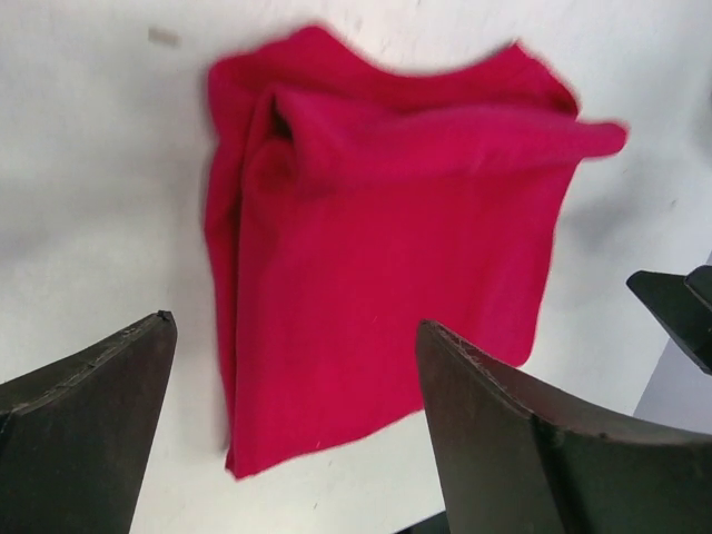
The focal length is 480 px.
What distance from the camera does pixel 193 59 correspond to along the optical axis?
182 millimetres

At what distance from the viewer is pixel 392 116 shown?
237mm

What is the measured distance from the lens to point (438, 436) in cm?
12.1

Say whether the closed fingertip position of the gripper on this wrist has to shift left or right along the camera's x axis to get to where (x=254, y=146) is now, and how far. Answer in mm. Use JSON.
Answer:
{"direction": "left", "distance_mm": 22}

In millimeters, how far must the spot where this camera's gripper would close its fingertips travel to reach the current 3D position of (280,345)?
100

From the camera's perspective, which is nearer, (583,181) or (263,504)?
(263,504)

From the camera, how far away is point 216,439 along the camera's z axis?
25.9 cm

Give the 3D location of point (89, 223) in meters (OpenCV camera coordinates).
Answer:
(-0.104, -0.017, 0.179)

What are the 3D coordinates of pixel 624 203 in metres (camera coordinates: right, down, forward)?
(0.240, -0.057, 0.456)

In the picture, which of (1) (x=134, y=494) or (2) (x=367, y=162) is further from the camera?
(2) (x=367, y=162)

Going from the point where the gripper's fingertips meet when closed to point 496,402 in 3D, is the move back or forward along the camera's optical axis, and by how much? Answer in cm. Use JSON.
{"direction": "back", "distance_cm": 6.2}

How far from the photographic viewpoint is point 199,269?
0.216m

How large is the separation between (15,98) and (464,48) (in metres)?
0.217

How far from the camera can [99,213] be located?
180 millimetres

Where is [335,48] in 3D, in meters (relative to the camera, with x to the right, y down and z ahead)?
(-0.010, -0.097, 0.214)

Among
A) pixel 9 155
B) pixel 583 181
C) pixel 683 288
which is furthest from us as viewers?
pixel 583 181

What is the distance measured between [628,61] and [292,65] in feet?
0.938

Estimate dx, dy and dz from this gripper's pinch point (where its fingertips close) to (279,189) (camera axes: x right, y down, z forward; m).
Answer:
(-0.013, -0.052, 0.055)

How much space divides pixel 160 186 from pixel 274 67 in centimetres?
6.9

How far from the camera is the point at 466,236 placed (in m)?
0.300

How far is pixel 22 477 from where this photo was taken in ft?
0.222

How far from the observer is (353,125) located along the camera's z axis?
21.1 cm

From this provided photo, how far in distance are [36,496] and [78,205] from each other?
132 millimetres

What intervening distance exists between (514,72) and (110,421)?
284 millimetres

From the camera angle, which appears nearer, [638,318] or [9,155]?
[9,155]

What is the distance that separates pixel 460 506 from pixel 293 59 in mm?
178

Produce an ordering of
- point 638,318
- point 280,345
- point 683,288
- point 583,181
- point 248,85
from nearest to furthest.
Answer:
point 248,85 < point 280,345 < point 683,288 < point 583,181 < point 638,318
